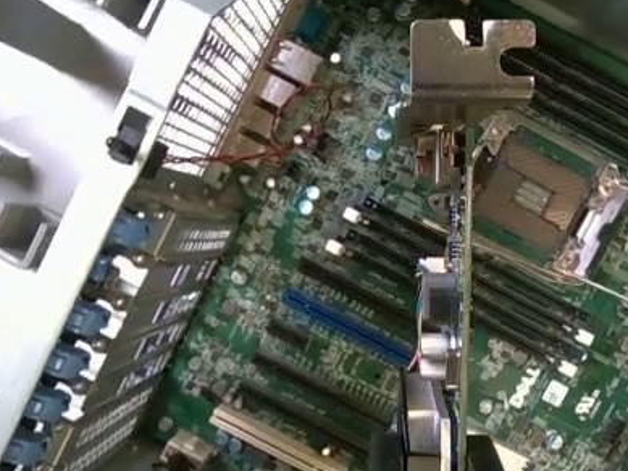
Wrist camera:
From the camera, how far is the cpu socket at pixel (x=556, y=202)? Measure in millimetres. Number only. 352
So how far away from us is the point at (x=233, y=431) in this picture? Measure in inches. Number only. 14.5
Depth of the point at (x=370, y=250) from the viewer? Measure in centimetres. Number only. 36.6
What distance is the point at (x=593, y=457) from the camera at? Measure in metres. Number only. 0.350
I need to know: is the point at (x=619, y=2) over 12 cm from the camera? yes
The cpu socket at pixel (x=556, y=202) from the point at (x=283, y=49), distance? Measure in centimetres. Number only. 17.2
